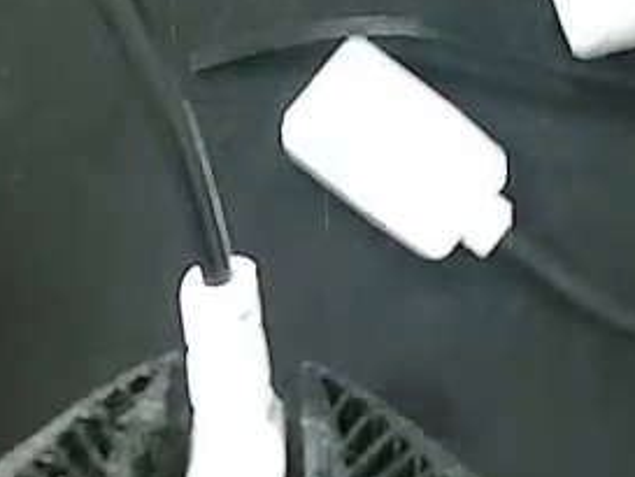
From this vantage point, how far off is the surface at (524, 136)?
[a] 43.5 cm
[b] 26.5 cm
[b] 26.5 cm
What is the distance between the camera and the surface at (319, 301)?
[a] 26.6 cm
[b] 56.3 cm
[a] 26.6 cm
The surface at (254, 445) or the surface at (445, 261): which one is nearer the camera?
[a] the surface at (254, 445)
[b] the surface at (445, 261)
[a] the surface at (254, 445)
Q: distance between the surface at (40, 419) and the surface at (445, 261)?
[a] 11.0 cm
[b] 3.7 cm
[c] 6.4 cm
[a] 11.0 cm
